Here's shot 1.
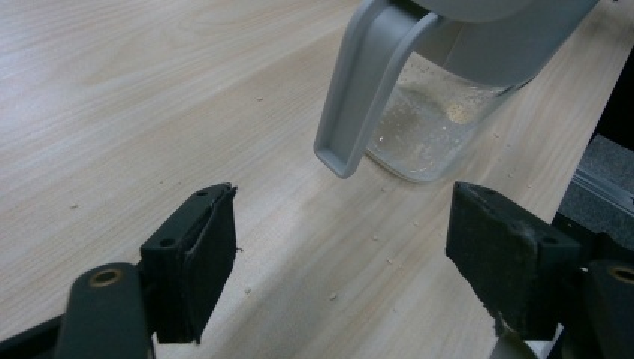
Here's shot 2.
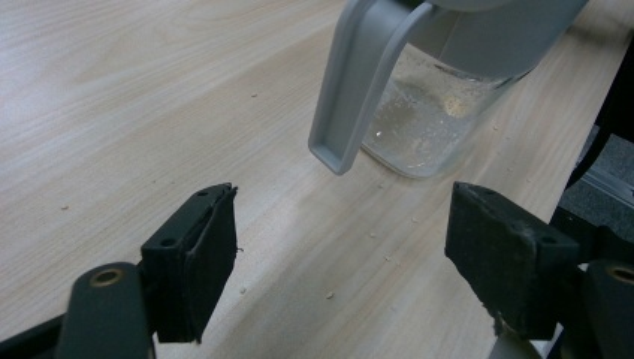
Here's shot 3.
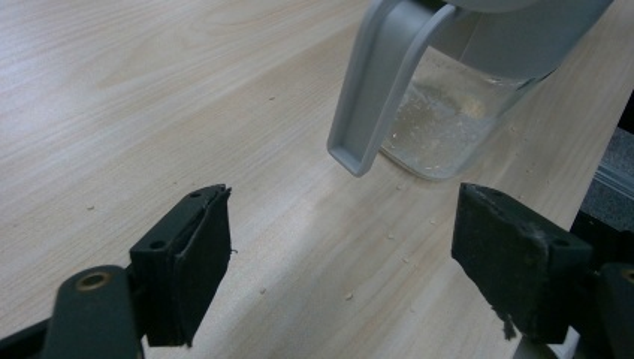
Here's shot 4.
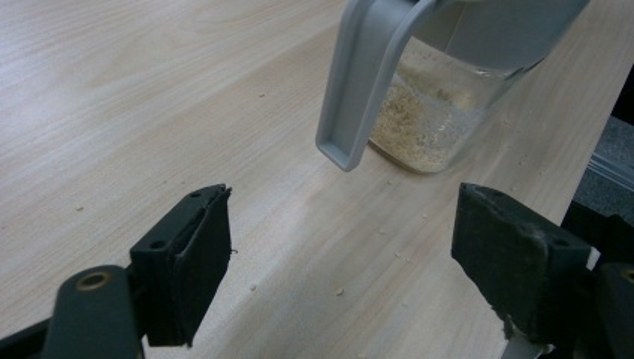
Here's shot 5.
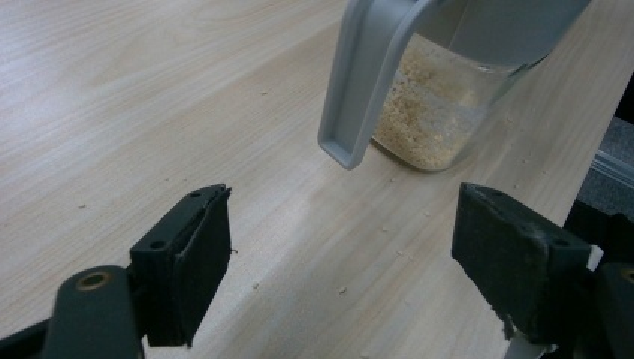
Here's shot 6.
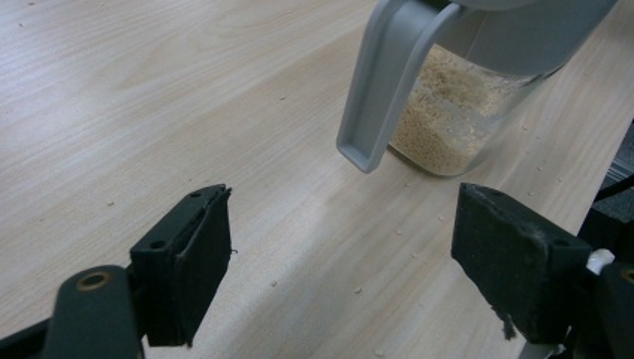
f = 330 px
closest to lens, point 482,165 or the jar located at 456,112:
jar located at 456,112
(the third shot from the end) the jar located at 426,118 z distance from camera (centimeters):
14.5
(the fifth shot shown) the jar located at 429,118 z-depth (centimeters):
14.4
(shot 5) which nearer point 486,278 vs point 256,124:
point 486,278
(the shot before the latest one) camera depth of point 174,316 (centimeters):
6.6
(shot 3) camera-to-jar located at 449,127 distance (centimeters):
14.6
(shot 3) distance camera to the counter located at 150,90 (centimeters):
18.9
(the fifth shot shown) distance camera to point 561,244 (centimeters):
6.4
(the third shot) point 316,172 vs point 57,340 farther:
point 316,172
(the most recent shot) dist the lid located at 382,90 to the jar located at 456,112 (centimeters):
4.2
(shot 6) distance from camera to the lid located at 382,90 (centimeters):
12.1
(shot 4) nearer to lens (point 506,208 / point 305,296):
point 506,208
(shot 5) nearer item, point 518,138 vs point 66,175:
point 66,175
